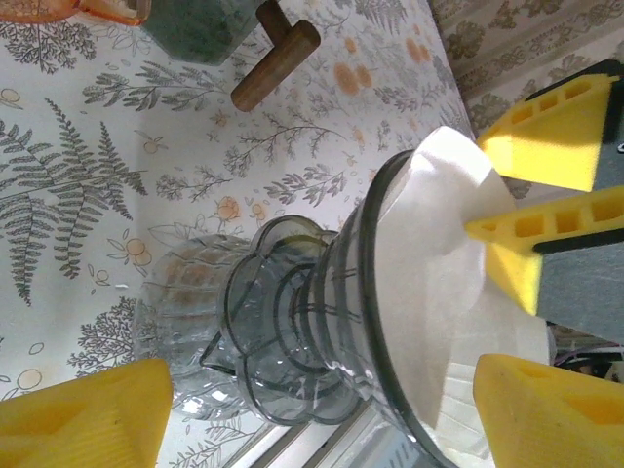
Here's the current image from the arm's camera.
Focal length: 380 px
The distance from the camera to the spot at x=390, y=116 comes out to 48.0 centimetres.
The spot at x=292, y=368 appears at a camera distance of 15.7 centimetres.
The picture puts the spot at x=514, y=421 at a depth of 7.6 centimetres.
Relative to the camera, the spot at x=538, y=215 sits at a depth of 13.5 centimetres.
